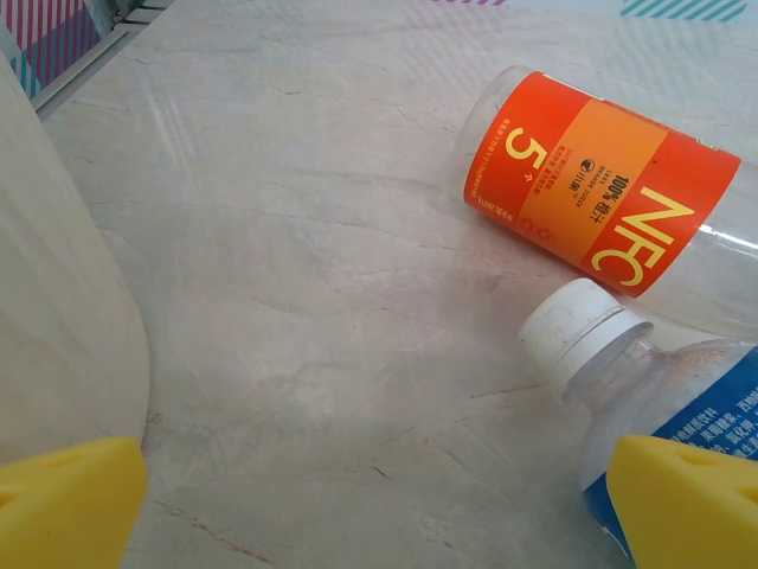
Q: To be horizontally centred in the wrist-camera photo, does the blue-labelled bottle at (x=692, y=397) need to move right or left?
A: left
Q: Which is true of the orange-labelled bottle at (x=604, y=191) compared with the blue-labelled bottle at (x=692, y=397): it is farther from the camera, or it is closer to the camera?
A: farther
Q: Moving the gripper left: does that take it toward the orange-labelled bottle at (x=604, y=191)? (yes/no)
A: no
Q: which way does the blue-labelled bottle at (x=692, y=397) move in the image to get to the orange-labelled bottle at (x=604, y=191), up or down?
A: up
